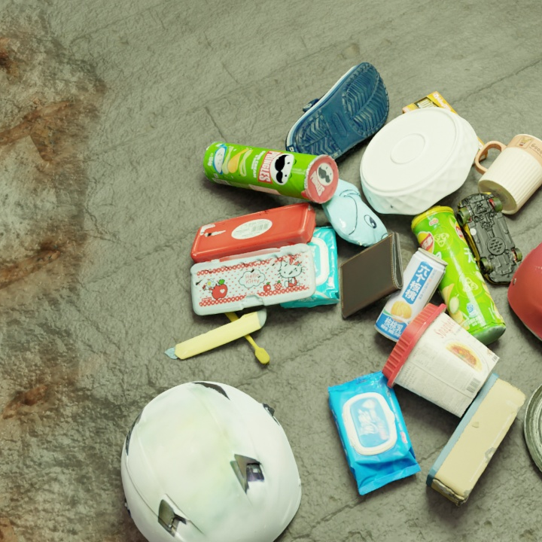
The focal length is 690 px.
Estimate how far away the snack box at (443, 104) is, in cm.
118.4
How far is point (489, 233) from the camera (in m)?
1.062
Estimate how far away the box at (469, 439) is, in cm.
93.0
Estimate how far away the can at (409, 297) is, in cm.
100.7
